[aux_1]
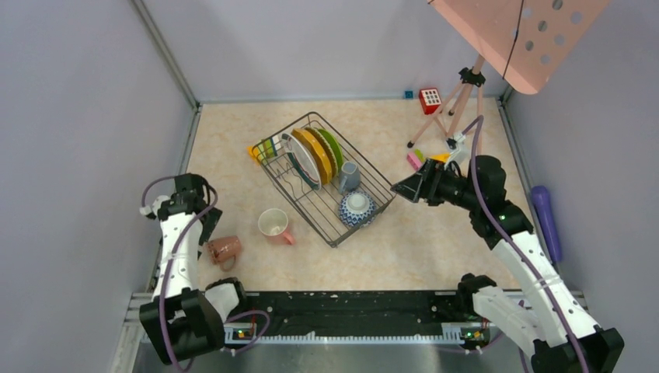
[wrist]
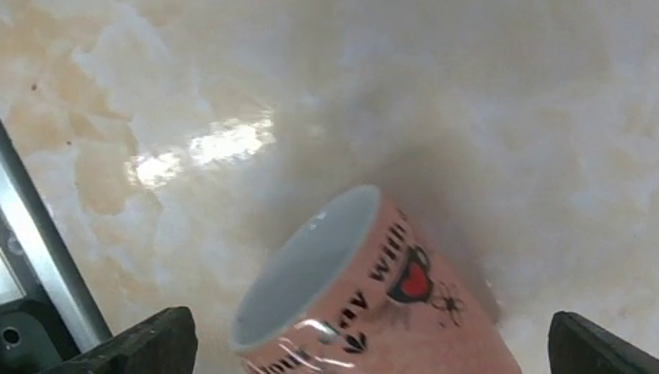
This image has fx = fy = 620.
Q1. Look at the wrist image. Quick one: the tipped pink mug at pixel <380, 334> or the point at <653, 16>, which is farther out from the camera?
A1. The more distant is the point at <653, 16>.

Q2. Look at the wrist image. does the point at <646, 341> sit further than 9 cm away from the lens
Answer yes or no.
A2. yes

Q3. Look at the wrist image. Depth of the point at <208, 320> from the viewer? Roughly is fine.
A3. It's about 25 cm away.

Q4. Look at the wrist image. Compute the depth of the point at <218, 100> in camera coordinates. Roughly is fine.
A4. Maybe 22 cm.

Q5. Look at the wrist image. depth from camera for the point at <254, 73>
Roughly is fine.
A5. It's 22 cm away.

